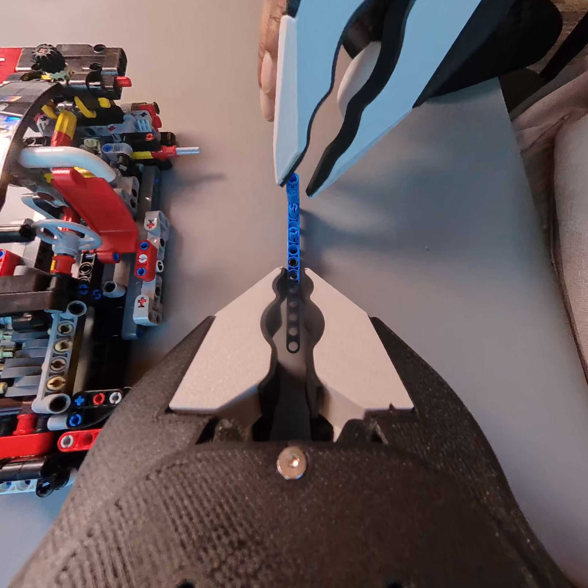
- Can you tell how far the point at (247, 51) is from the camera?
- 0.219 meters.
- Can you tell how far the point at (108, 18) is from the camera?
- 0.229 meters.
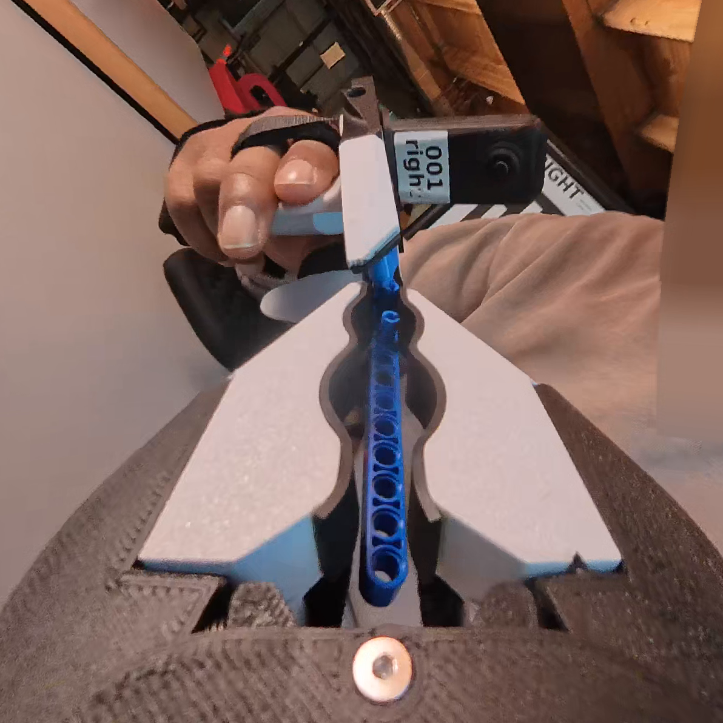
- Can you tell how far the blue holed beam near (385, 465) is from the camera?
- 0.106 meters.
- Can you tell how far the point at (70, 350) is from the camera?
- 0.221 meters.
